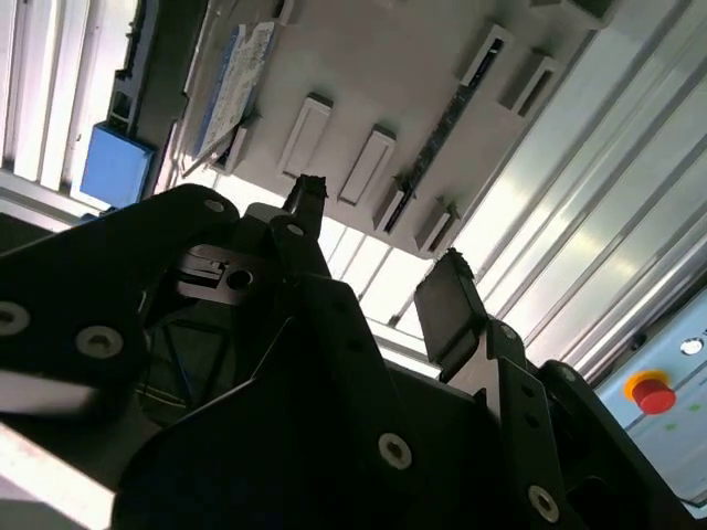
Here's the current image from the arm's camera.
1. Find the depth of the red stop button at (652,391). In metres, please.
0.357 m
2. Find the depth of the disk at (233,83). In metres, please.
0.200 m
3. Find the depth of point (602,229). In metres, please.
0.338 m
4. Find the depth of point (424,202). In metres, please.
0.319 m
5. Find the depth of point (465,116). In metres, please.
0.288 m
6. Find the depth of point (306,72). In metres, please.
0.274 m
